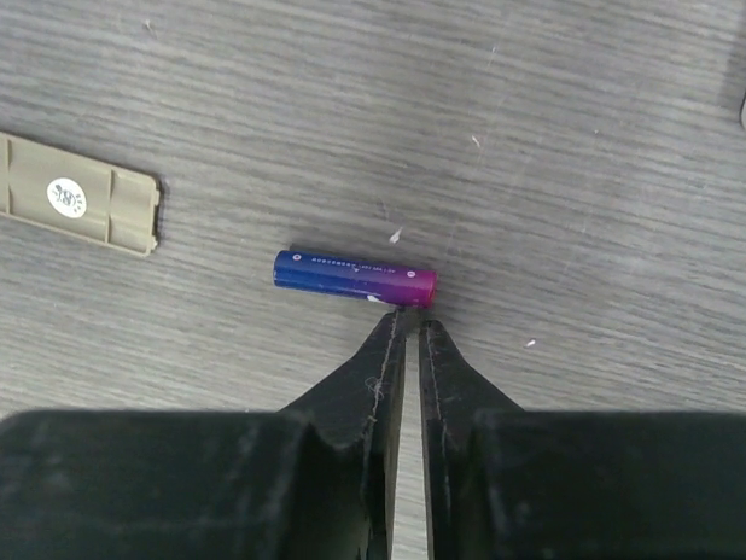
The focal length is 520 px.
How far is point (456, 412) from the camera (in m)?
0.081
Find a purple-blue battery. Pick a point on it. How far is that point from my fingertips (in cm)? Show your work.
Where the fingertips would meet: at (409, 331), depth: about 14.9 cm
Purple-blue battery: at (316, 273), depth: about 14.0 cm
Forward = object depth - fingertip depth = 14.0 - 14.9 = -0.9 cm
Right of the fingertips: about -2.5 cm
Down from the fingertips: about -1.6 cm
Distance = sqrt(forward^2 + right^2 + down^2) = sqrt((-0.9)^2 + (-2.5)^2 + (-1.6)^2) = 3.1 cm
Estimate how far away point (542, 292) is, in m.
0.145
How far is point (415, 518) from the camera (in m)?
0.179
